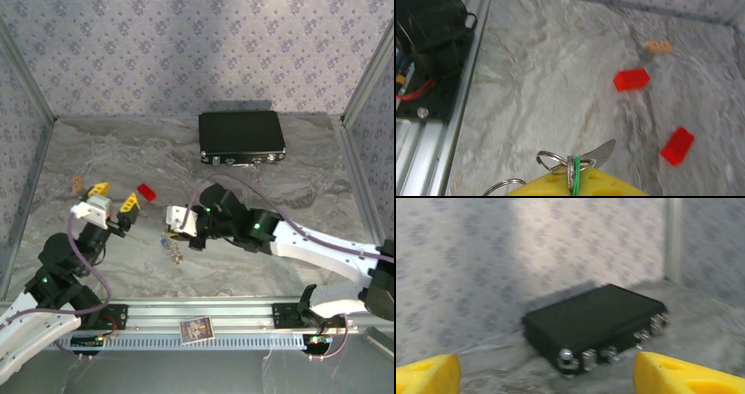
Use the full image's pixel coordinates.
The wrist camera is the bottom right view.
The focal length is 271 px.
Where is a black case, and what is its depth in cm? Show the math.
Location: (593, 324)
Edge pixels: (536, 349), (663, 303)
Size in pixels = sqrt((663 - 536)^2 + (349 - 303)^2) = 135 px
Physical size: about 31.1 cm
Distance = focal length * physical size / size in pixels = 271 * 31.1 / 135 = 62.4 cm
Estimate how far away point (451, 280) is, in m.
0.640
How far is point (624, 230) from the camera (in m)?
0.850
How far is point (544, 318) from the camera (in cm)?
63.0
